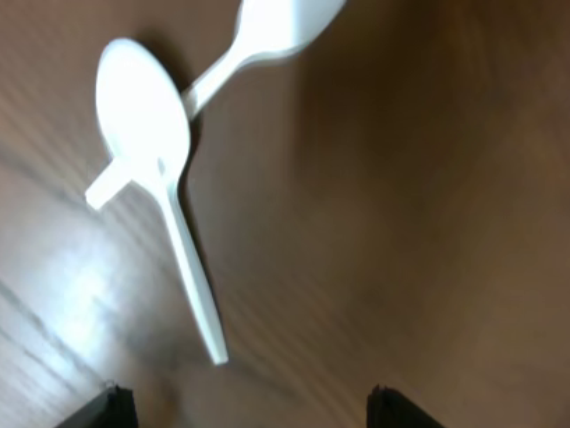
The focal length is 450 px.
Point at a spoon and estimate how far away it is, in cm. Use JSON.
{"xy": [141, 117], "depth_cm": 19.7}
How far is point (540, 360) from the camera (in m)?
0.27
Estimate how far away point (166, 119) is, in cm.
19.9
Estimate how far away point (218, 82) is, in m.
0.21
